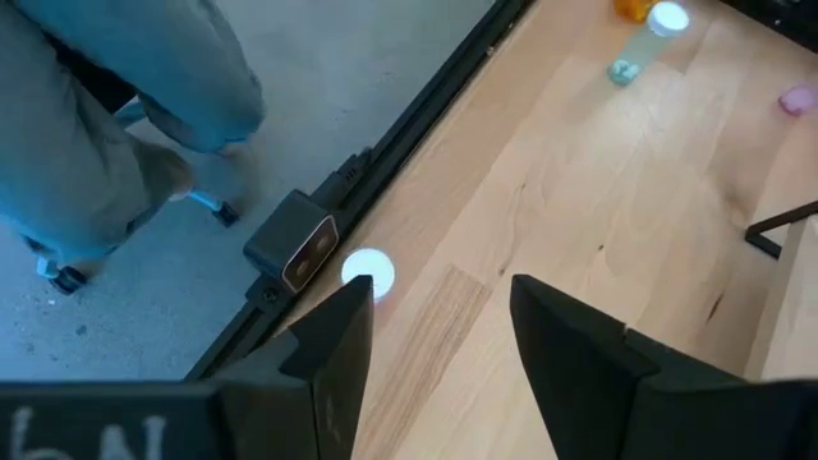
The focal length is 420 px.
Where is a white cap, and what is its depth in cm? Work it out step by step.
Position in the image: (367, 261)
Endpoints: (346, 259), (393, 284)
Size in the image = √((393 - 346)² + (284 - 259)²) = 53 px
Real size ≈ 2.6 cm
Depth = focal length · real size / size in the image = 420 · 2.6 / 53 = 20.6 cm
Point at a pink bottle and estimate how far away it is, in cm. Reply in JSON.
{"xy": [796, 106], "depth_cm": 35.4}
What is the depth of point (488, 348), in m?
0.262
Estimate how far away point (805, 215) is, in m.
0.268
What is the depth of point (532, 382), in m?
0.094
